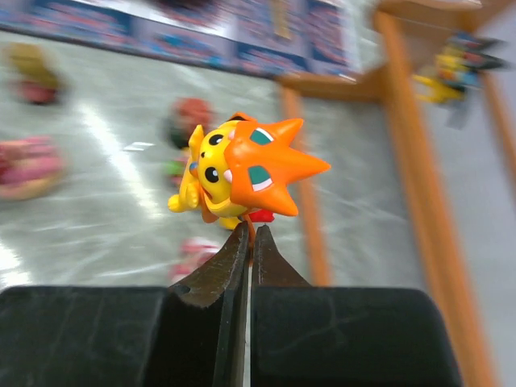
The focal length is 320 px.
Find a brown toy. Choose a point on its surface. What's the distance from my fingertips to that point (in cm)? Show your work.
Where the fingertips would meet: pixel (252, 231), depth ≈ 14.9 cm
Brown toy: pixel (40, 85), depth ≈ 29.7 cm
Forward = object depth - fingertip depth = 29.7 - 14.9 = 14.8 cm
Right of the fingertips ≈ -20.6 cm
Down from the fingertips ≈ -12.0 cm
Distance = sqrt(forward^2 + right^2 + down^2) = sqrt(14.8^2 + (-20.6)^2 + (-12.0)^2) = 28.1 cm
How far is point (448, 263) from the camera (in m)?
0.24
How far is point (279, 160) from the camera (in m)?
0.12
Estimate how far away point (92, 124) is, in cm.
33.2
